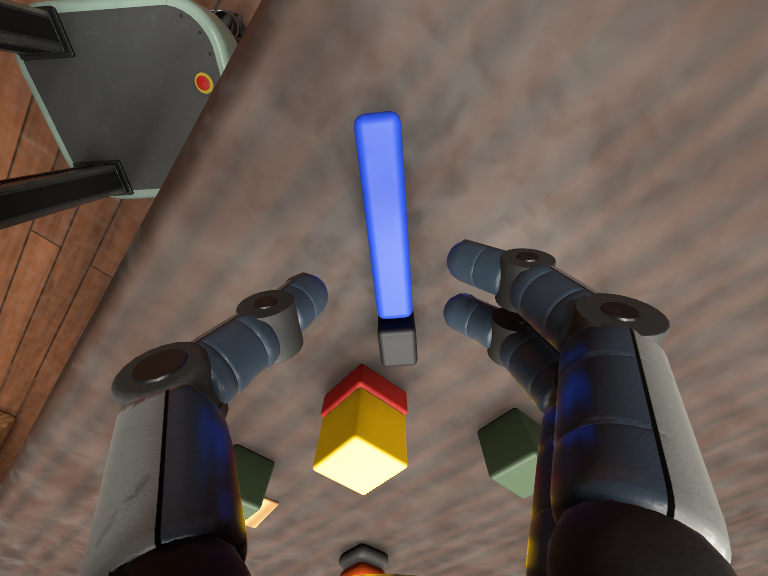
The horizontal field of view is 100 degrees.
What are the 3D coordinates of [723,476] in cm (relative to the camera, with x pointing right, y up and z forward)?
(37.9, -21.0, 35.7)

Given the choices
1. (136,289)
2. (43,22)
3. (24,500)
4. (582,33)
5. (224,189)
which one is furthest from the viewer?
(43,22)

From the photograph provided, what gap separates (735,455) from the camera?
339 mm

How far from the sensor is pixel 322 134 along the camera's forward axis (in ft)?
0.640

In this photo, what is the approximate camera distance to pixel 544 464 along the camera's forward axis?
7.0 centimetres

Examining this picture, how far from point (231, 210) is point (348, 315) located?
0.114 metres

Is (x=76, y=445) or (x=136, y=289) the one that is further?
(x=76, y=445)

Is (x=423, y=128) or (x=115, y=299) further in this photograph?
(x=115, y=299)

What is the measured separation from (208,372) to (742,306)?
14.43 inches

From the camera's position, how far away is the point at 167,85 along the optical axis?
2.810 ft

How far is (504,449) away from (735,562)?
0.491 meters

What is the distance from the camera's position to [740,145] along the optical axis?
0.641 feet

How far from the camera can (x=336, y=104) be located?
7.37 inches

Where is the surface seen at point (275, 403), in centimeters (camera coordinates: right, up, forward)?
(-10.4, -11.1, 30.8)

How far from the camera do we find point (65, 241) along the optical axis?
135.2 centimetres

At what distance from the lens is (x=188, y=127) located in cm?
90.5

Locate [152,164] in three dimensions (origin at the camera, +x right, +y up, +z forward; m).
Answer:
(-0.689, 0.368, 0.953)

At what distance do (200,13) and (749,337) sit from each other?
3.818 feet

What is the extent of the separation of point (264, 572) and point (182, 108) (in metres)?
1.074

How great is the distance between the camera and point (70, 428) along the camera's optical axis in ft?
1.080

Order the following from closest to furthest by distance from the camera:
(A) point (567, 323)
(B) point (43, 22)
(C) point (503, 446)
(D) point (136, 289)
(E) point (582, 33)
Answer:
(A) point (567, 323)
(E) point (582, 33)
(D) point (136, 289)
(C) point (503, 446)
(B) point (43, 22)

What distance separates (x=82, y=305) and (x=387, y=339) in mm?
1911

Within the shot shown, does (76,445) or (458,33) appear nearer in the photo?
(458,33)
